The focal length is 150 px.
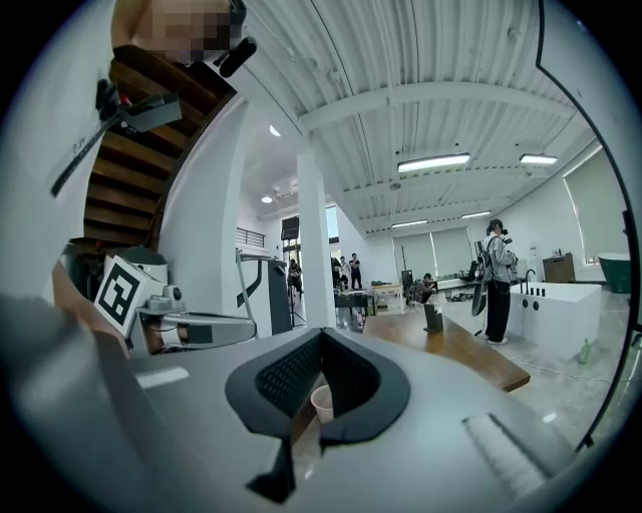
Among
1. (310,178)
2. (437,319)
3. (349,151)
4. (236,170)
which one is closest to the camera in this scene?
(437,319)

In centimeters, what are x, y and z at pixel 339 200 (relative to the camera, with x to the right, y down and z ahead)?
(34.6, -115.0, 307.2)

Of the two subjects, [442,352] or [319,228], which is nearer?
[442,352]

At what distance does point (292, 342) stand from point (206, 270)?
3.130ft

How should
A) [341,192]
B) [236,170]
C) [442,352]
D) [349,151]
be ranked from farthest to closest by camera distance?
1. [341,192]
2. [349,151]
3. [236,170]
4. [442,352]

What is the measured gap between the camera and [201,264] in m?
0.793

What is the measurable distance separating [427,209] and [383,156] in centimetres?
290.3

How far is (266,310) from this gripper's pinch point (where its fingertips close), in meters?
1.305

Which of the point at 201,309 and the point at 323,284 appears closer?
the point at 201,309

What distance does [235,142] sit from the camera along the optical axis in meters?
0.838

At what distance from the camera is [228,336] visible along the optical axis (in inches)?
5.34

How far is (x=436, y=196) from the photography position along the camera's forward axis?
10.829 ft

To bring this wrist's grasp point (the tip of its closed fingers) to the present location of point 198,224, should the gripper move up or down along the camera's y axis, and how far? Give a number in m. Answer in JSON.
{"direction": "up", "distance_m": 0.266}

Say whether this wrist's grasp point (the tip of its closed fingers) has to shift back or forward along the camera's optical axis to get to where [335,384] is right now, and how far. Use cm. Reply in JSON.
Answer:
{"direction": "back", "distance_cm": 2.3}

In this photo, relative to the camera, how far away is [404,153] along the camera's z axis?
1.984 meters

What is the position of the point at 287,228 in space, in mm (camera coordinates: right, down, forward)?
(-541, -402, 2242)

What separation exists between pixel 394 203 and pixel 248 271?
3.952 m

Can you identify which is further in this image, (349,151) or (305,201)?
(349,151)

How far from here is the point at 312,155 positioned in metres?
1.613

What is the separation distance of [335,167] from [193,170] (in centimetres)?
209.9

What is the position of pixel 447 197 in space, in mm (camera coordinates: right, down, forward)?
(3378, -1563, 3278)

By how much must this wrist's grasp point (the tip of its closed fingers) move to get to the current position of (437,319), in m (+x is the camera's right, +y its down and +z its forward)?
(0.656, 0.308, 0.594)

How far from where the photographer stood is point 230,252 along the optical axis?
76.9cm

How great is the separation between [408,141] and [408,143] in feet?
0.126

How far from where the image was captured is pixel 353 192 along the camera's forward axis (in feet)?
10.134

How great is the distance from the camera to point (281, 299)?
1424 millimetres

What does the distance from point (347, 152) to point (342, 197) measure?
3.627 feet
